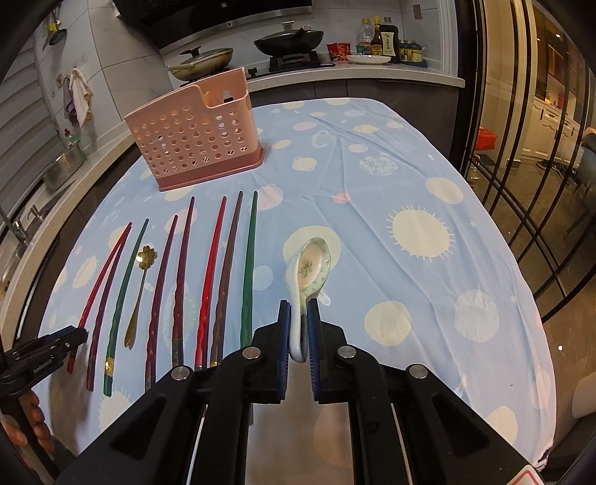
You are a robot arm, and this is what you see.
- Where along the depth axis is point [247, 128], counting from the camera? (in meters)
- 0.276 m
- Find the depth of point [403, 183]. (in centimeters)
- 24.8 cm
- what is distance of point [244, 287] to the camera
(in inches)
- 7.4 in
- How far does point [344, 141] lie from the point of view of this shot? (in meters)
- 0.331 m
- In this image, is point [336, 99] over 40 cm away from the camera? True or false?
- true
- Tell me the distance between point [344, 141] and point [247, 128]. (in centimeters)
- 15.1 cm
